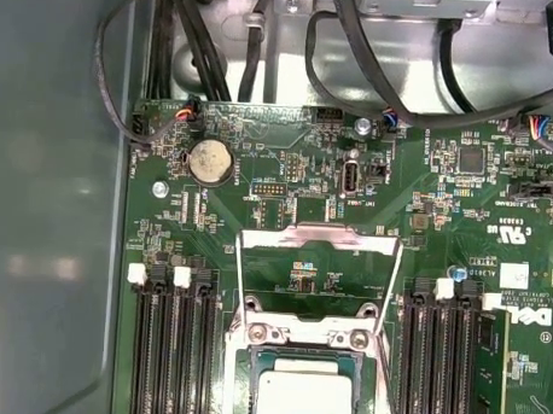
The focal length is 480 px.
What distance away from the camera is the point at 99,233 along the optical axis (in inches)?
8.23

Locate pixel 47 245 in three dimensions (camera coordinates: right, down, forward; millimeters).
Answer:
(-79, 13, 164)

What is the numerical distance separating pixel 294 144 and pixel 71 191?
102 millimetres

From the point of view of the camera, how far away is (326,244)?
22.4 cm

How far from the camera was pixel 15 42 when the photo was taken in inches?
5.58

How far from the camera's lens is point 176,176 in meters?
0.231

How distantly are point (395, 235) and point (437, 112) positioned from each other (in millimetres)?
69

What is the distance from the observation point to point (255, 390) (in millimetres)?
213

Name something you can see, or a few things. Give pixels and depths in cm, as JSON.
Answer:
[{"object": "green board", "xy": [290, 187], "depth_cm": 22.9}, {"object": "thin frame cover", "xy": [314, 237], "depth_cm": 22.4}, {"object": "metal-rimmed socket", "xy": [303, 410], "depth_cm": 20.8}]

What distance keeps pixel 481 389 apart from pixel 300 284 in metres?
0.092

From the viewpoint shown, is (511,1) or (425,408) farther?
(511,1)

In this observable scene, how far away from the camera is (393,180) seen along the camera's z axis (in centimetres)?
22.8

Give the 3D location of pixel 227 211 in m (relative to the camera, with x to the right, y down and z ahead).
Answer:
(-0.023, 0.003, 0.228)

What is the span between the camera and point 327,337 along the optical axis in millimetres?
214

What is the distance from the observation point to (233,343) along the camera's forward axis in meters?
0.219

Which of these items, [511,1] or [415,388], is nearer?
[415,388]

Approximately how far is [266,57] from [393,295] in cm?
13.5

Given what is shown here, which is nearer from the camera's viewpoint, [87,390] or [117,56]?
[87,390]
